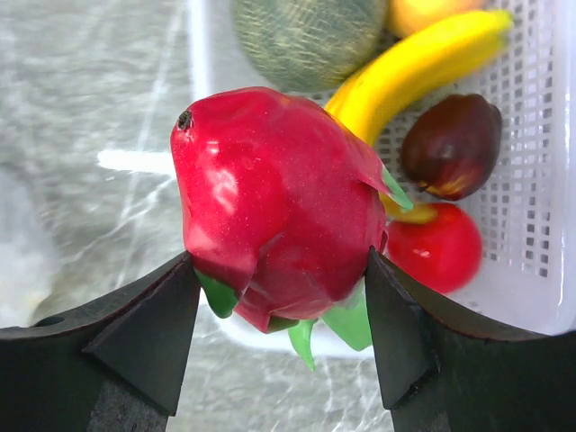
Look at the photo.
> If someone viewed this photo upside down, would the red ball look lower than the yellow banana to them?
no
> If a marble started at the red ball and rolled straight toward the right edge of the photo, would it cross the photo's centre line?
no
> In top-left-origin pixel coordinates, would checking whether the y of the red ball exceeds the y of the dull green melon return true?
yes
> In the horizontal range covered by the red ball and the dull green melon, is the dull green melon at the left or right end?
left
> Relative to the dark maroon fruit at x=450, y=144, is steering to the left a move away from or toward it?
away from
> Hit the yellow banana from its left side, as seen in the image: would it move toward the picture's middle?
no
